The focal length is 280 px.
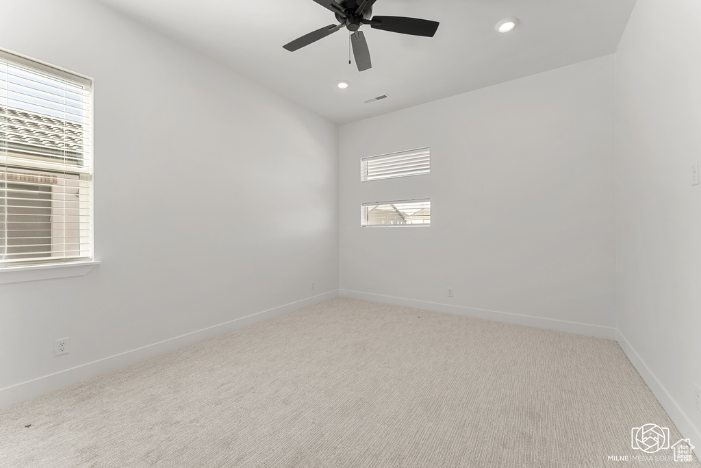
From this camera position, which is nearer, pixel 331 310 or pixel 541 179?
pixel 541 179

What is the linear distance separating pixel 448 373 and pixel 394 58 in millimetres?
2964

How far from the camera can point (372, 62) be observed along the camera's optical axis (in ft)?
9.73

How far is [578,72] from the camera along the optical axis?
2996mm

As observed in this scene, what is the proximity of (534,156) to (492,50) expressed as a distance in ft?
4.10

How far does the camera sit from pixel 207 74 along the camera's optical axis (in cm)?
291

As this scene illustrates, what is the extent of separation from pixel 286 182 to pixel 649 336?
3775 millimetres

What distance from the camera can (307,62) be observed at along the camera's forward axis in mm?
2947

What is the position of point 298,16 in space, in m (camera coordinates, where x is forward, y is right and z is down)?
(2.31, -0.43, -1.78)

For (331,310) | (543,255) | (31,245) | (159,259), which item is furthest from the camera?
(331,310)

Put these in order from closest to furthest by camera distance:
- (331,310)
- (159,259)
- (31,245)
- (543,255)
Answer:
(31,245), (159,259), (543,255), (331,310)

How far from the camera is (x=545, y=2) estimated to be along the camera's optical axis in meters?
2.16

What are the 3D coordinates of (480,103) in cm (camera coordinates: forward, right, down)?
(356, 163, -164)

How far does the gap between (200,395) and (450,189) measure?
11.3 ft

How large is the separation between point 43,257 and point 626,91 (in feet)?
15.8

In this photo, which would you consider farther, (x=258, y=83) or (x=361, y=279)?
(x=361, y=279)

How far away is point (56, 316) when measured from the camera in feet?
6.53

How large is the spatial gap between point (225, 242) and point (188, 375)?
1353 mm

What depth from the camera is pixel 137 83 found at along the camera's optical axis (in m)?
2.39

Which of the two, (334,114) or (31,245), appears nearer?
(31,245)

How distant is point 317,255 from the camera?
4.35 meters

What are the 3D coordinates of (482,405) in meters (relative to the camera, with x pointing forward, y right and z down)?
(1.80, 0.84, 1.09)

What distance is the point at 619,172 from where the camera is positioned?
8.88 feet
